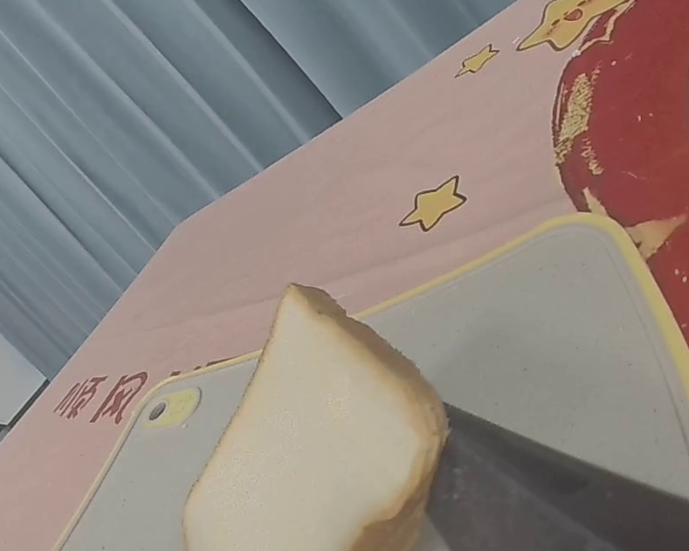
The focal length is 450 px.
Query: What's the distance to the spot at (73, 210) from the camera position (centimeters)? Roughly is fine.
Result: Depth: 145 cm.
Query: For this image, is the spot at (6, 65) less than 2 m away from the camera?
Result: yes
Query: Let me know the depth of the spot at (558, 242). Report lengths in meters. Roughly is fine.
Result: The depth is 0.16 m.
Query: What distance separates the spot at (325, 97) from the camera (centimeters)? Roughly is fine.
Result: About 95 cm from the camera.
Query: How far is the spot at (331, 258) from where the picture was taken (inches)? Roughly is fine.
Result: Looks like 11 in.
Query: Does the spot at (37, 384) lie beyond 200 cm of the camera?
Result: yes
